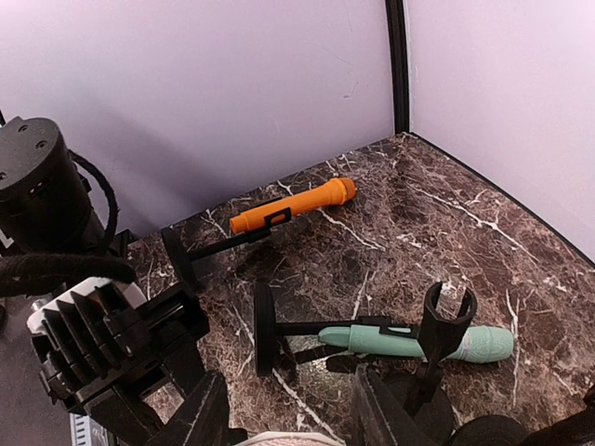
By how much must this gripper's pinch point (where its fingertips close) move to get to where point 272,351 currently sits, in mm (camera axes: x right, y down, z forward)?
(-18, 87, 235)

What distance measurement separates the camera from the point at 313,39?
576mm

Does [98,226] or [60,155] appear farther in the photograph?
[98,226]

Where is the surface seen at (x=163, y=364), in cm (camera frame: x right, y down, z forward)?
(-6.2, 6.9, 13.8)

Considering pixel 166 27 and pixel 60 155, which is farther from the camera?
pixel 166 27

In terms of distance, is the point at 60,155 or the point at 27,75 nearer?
the point at 60,155

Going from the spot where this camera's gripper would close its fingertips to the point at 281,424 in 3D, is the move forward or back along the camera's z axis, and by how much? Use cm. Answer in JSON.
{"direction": "back", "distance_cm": 2.9}

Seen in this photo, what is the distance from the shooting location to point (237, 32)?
516 mm

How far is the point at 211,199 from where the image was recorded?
2.294 ft

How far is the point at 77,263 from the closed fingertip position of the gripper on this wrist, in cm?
7.9

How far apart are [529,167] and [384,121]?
1.300 ft

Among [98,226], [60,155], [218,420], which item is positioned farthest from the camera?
[98,226]

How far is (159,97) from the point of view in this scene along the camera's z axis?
529 mm

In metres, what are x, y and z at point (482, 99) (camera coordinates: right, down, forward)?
(0.370, -0.237, 0.501)

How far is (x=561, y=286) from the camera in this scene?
0.347m

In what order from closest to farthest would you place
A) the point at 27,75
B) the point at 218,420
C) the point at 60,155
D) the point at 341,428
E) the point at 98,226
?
the point at 218,420, the point at 60,155, the point at 98,226, the point at 341,428, the point at 27,75

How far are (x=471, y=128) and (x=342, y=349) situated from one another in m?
0.506

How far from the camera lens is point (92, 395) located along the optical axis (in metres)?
0.116

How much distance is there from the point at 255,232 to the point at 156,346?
0.384m

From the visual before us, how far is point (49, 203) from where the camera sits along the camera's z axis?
0.418ft

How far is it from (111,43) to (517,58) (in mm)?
691

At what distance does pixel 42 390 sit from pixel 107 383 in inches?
18.30

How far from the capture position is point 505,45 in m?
0.393

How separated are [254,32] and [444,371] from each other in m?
0.629

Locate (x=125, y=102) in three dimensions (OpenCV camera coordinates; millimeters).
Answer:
(-302, -224, 507)

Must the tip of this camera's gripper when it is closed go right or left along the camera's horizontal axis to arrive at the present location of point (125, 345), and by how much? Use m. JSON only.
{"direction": "left", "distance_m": 0.070}

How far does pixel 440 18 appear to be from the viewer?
494 millimetres
